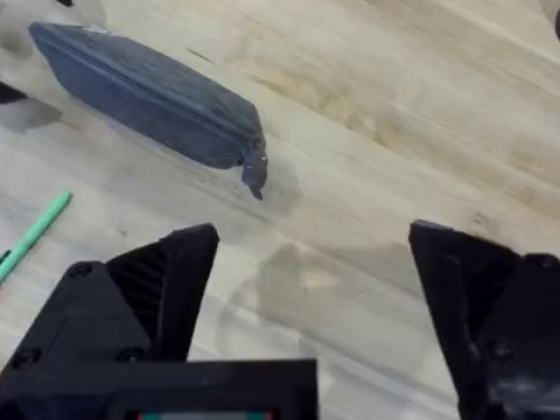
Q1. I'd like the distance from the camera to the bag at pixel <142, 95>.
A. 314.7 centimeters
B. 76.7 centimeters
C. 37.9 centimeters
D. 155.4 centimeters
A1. C.

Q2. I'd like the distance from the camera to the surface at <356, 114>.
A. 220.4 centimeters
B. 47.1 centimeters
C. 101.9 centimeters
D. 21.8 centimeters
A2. B.

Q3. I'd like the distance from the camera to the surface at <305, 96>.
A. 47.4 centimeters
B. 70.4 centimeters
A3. A.

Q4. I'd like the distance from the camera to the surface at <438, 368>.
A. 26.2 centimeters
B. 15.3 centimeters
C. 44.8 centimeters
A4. C.

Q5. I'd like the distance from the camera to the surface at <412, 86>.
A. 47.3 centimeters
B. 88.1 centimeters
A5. A.

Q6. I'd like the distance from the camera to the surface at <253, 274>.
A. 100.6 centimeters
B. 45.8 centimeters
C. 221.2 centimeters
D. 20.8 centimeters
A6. B.

